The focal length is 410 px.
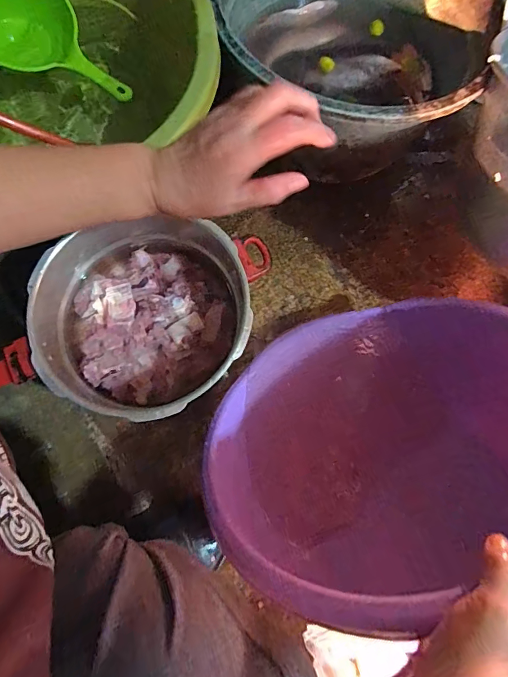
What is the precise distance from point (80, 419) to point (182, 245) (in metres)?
0.320

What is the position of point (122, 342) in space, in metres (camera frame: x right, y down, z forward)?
(-0.209, -0.005, 0.647)

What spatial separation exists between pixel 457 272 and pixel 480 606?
615 mm

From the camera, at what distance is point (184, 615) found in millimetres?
237

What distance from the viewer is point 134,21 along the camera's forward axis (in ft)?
2.035

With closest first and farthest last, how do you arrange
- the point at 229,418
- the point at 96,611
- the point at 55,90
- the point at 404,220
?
the point at 96,611, the point at 229,418, the point at 55,90, the point at 404,220

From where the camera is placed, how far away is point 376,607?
342 mm

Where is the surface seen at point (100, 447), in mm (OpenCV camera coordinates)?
(-239, 154, 657)

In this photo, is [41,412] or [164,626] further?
[41,412]

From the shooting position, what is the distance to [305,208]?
30.81 inches

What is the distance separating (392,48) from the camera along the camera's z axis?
0.770m

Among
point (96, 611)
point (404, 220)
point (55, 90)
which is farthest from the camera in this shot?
point (404, 220)

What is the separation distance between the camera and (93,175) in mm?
289

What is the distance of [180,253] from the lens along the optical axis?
2.252 ft

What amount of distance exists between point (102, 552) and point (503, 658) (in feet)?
0.796

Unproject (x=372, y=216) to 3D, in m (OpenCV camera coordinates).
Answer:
(0.235, -0.255, 0.787)

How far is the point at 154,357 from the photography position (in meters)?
0.658

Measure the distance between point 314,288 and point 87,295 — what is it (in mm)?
400

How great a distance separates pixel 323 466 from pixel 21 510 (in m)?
0.419

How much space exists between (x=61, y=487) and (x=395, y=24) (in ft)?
3.406

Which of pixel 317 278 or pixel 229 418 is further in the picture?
pixel 317 278

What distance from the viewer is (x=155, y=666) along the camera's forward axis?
0.680 ft
